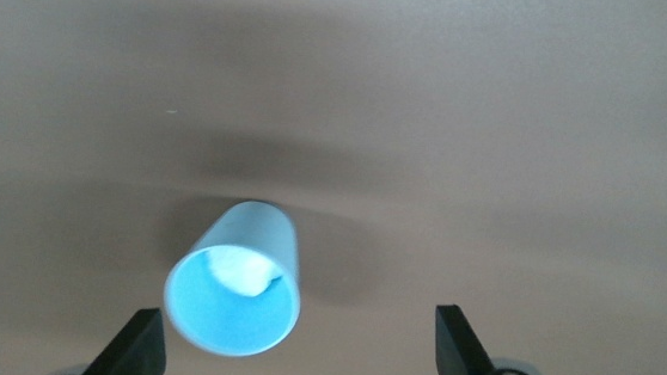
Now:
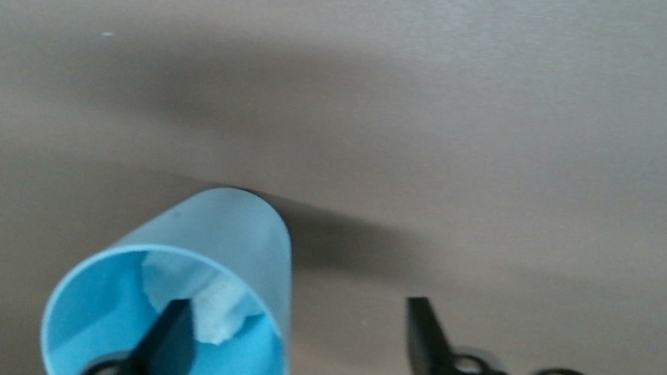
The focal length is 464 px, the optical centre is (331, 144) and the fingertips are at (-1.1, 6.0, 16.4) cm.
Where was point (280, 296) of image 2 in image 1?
[293, 266]
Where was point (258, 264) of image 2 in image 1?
[279, 250]
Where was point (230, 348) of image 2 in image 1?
[262, 298]
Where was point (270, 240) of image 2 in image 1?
[285, 234]
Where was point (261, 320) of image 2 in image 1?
[279, 281]
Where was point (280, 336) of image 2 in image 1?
[294, 287]
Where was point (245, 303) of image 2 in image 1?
[270, 272]
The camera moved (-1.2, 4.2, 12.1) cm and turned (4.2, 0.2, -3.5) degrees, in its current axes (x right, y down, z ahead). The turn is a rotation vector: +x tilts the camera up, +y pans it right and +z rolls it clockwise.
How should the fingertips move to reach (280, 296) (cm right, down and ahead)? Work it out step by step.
Same point in image 1: (293, 266)
Lens distortion: small
Corrected for the turn = (293, 266) rotated by (-4.2, -0.2, 3.5) degrees = (282, 300)
Parallax in y = 300 - 296 = 4 px, too small to triangulate
Depth by eye ≈ 15.9 cm
Right of the camera = (x - centre x) × depth / focal length = (280 - 331) × 15.9 / 464 = -1.7 cm
Down from the camera = (y - centre y) × depth / focal length = (296 - 144) × 15.9 / 464 = 5.2 cm
From the fingertips = (right, down, depth) - fingertips = (-1.7, 5.2, 15.9) - (-1.1, 6.0, 16.4) = (-0.6, -0.8, -0.5) cm
Between the fingers? yes
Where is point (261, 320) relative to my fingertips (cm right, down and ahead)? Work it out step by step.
Same point in image 1: (279, 281)
Lens distortion: small
Corrected for the turn = (279, 281) rotated by (-4.2, -0.2, 3.5) degrees = (267, 315)
Parallax in x = 267 - 261 = 6 px, too small to triangulate
Depth by eye ≈ 19.3 cm
Right of the camera = (x - centre x) × depth / focal length = (261 - 331) × 19.3 / 464 = -2.9 cm
Down from the camera = (y - centre y) × depth / focal length = (320 - 144) × 19.3 / 464 = 7.3 cm
From the fingertips = (right, down, depth) - fingertips = (-2.9, 7.3, 19.3) - (-1.1, 6.0, 16.4) = (-1.8, 1.3, 2.9) cm
Between the fingers? no
